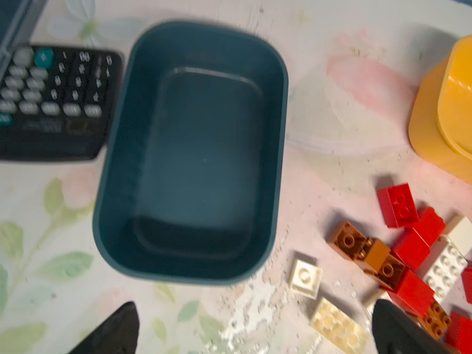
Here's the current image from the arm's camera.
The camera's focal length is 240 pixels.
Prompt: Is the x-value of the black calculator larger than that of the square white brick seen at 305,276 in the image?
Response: no

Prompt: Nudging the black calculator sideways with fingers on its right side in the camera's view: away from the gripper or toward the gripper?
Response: away from the gripper

